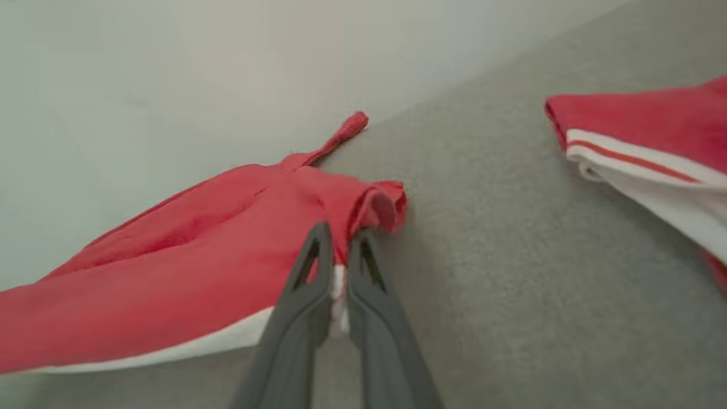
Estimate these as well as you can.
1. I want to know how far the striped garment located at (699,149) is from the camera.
12 centimeters
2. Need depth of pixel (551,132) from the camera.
20 centimeters
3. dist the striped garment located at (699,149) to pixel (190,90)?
49 centimeters
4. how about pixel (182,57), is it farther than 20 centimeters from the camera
Yes
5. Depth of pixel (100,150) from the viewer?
52 centimeters
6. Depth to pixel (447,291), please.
17 centimeters
